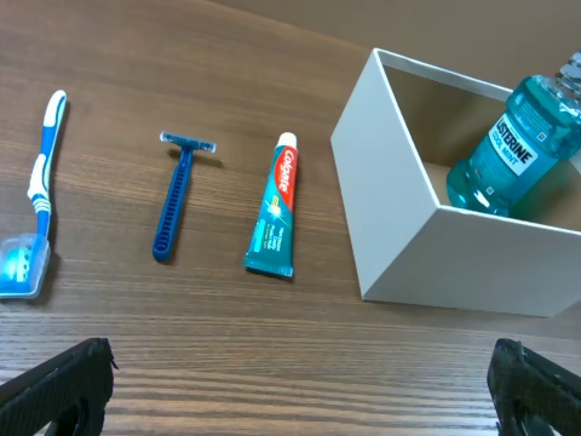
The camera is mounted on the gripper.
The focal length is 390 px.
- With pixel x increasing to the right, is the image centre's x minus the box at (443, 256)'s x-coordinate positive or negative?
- negative
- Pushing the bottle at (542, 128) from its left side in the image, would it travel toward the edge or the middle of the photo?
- the edge
